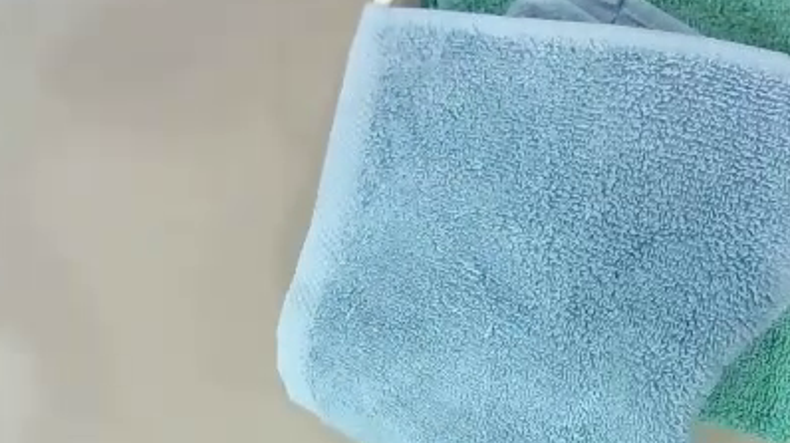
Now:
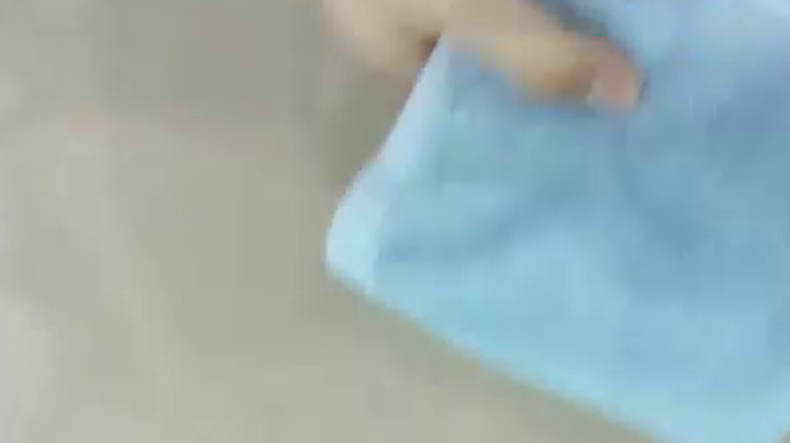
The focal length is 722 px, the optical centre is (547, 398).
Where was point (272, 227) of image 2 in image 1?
[241, 256]
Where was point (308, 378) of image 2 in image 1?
[283, 408]
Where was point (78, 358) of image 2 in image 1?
[56, 387]
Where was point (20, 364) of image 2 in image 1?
[0, 393]
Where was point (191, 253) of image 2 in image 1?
[162, 283]
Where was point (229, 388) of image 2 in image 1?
[205, 418]
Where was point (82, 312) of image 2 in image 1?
[57, 342]
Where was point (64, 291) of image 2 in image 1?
[39, 320]
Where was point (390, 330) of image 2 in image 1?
hidden
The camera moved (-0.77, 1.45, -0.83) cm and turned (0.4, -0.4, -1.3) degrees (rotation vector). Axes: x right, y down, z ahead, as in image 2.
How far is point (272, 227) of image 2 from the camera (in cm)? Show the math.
In image 1: (241, 256)
Lens distortion: too large to triangulate
Estimated depth ≈ 32.4 cm
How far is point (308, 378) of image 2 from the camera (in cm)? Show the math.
In image 1: (283, 408)
Lens distortion: too large to triangulate
Estimated depth ≈ 35.3 cm
